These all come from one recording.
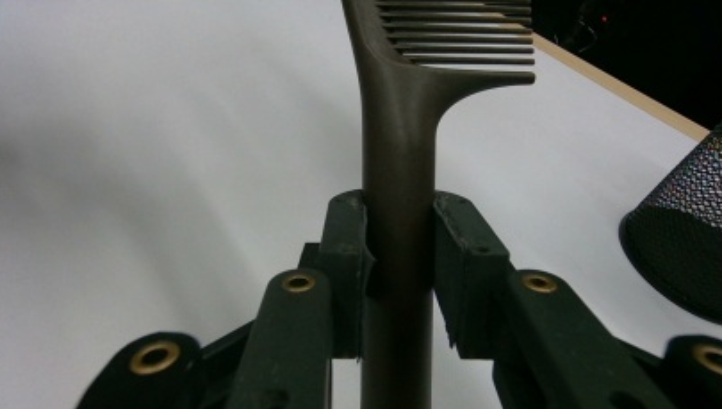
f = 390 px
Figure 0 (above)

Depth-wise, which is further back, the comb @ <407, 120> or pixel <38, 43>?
Pixel <38, 43>.
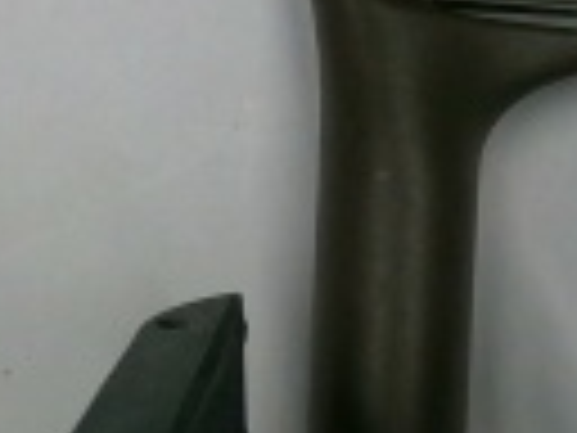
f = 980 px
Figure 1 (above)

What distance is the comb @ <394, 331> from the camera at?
93 mm.
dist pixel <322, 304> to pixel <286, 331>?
29 mm.
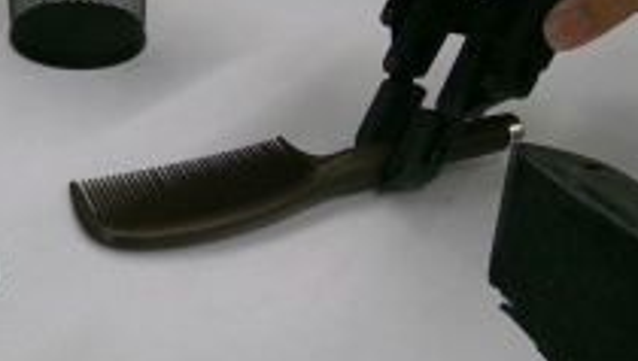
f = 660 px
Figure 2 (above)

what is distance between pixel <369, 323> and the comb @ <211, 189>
87 mm.
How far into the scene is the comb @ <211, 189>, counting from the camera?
283 mm.
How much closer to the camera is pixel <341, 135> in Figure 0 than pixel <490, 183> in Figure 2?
82 mm.
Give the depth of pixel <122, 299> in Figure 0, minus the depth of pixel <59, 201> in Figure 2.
-100 mm.
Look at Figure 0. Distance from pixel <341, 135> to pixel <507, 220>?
121 mm.
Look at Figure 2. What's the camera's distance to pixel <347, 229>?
293 mm.
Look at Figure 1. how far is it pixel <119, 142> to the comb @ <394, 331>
51 mm.
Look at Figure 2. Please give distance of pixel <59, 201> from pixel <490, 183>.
209 mm.
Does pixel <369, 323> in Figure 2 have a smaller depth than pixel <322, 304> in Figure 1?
No.
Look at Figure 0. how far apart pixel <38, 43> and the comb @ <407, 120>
330 mm.
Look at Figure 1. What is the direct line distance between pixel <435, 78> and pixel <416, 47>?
4 mm.
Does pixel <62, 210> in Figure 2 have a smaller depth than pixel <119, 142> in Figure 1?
No.
